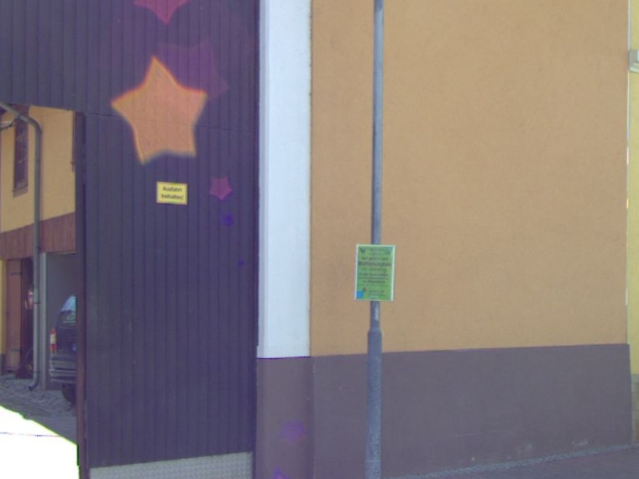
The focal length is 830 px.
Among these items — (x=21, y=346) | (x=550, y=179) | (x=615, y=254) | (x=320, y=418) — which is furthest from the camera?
(x=21, y=346)

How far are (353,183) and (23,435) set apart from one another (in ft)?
26.9

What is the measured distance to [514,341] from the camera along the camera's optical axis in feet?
27.3

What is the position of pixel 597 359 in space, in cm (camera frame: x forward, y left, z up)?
(915, -299, -126)

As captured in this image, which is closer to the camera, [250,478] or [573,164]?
[250,478]

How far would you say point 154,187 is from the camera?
6212 millimetres

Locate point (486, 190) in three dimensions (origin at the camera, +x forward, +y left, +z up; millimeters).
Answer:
(8229, -1600, 449)

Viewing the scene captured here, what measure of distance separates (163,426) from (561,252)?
4.77 metres

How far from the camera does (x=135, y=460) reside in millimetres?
5969

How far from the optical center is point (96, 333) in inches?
235

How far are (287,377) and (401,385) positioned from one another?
48.6 inches

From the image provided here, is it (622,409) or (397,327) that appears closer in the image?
(397,327)

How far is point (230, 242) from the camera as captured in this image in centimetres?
662

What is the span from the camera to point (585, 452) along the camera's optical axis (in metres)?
8.83

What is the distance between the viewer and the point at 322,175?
22.8 ft

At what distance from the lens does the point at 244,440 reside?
21.4ft

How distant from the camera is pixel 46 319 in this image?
13.8 metres

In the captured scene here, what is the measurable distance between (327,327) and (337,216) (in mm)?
912

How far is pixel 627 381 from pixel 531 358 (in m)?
1.61

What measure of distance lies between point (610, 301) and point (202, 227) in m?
5.05

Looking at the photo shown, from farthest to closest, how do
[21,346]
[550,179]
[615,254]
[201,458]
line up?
[21,346] > [615,254] > [550,179] > [201,458]

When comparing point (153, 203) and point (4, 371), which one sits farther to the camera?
point (4, 371)

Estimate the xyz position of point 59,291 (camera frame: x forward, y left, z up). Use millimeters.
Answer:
(13967, 4519, -860)
